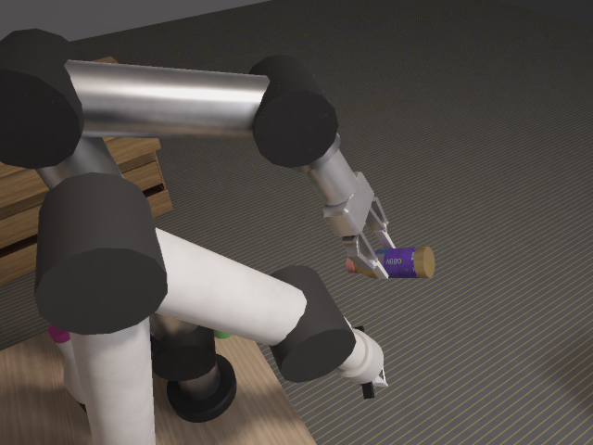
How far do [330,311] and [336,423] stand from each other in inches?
44.35

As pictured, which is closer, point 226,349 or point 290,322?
point 290,322

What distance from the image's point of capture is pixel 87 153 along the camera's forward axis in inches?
17.82

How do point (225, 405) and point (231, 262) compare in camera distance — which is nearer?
point (231, 262)

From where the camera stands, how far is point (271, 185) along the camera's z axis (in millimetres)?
2419

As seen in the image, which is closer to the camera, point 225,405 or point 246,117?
point 246,117

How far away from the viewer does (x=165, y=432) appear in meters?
0.79

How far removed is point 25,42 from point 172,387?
2.065 feet

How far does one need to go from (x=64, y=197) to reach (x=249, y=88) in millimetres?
230

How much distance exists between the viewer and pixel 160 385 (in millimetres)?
858

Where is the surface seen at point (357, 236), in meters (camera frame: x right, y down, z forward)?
(0.087, 0.021, 0.622)

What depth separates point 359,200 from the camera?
0.61m

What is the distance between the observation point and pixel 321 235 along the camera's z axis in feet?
6.92

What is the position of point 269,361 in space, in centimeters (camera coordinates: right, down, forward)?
(-10.1, 51.4, 161.3)

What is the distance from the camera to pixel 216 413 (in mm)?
794

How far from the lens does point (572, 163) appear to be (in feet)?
8.09

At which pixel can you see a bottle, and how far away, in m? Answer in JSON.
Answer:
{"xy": [400, 262], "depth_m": 0.675}

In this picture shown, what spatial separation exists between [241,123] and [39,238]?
0.24 meters
